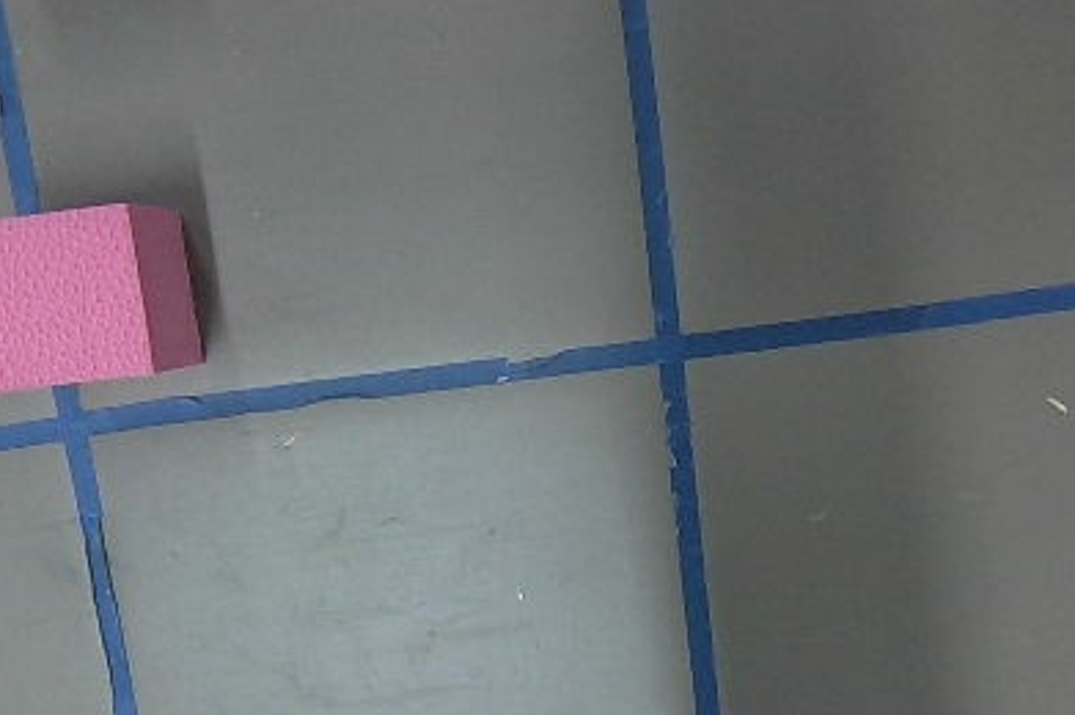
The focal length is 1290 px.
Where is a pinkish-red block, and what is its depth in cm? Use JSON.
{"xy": [81, 295], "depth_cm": 44.3}
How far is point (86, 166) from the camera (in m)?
0.495
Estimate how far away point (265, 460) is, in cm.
51.5
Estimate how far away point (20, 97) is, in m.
0.490
